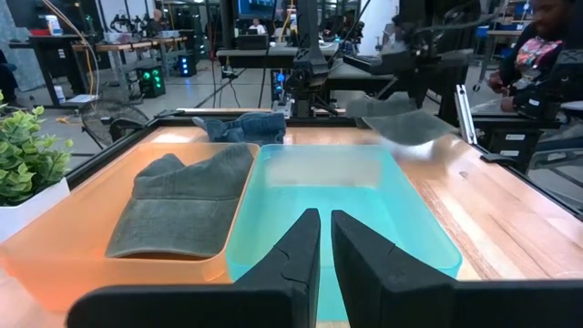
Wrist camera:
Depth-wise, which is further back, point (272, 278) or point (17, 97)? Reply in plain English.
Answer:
Point (17, 97), I'd say.
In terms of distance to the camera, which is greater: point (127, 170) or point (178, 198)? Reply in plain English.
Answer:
My answer is point (127, 170).
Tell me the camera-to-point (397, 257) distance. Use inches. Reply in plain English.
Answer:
That's 2.7 in.
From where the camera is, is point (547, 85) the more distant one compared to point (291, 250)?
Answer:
Yes
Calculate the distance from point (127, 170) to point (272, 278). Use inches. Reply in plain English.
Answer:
~16.7 in
